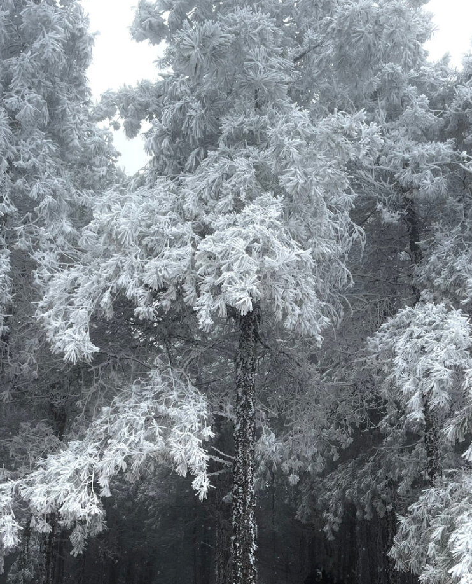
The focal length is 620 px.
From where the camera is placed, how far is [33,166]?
900 centimetres

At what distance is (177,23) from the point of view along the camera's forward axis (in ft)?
28.7

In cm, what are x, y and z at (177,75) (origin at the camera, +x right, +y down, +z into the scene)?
(-81, -297, 847)

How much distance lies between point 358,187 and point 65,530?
14171 mm

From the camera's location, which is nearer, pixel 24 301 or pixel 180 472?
pixel 180 472

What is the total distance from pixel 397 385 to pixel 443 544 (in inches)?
71.0

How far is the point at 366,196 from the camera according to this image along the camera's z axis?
9965 mm

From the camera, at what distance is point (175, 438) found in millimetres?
6797

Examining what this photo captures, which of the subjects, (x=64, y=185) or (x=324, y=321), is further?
(x=64, y=185)

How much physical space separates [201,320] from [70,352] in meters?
1.56

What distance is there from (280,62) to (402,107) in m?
2.75

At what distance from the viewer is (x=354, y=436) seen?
17.0 meters

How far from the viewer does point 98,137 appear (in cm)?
967

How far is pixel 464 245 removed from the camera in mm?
8772

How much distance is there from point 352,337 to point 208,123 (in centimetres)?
466

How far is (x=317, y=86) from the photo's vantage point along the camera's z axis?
9.07m

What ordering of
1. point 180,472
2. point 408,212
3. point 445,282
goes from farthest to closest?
point 408,212
point 445,282
point 180,472

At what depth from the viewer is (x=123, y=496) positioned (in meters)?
18.1

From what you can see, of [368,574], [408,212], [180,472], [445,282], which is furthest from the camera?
[368,574]

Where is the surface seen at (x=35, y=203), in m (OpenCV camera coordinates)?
(-3.12, -1.38, 9.49)

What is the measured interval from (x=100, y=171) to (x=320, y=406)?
5294 mm

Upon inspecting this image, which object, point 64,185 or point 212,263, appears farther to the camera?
point 64,185

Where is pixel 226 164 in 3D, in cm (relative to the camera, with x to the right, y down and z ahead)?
(-12, -157, 763)
